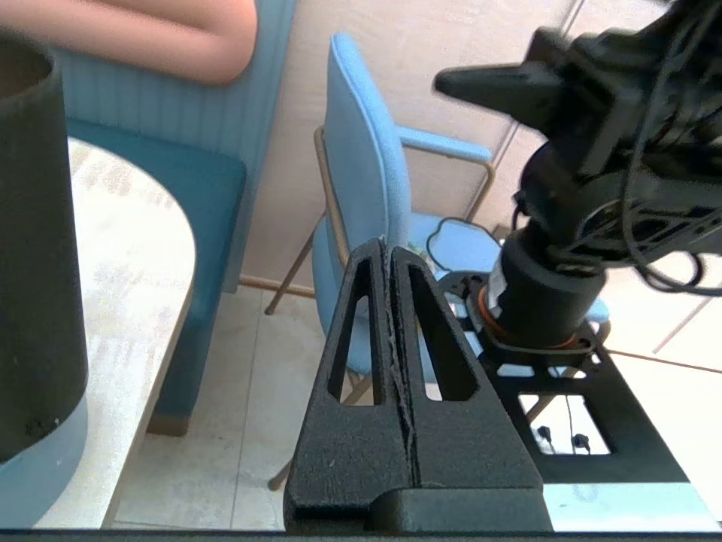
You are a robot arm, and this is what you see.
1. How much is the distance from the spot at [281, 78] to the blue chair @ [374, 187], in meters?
about 0.594 m
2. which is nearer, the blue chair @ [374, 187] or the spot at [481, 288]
the spot at [481, 288]
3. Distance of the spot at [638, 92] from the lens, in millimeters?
about 272 mm
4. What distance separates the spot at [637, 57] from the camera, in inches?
about 11.5 in
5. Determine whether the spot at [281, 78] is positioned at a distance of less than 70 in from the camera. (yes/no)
yes
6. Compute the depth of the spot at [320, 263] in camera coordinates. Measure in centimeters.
about 101.7 cm
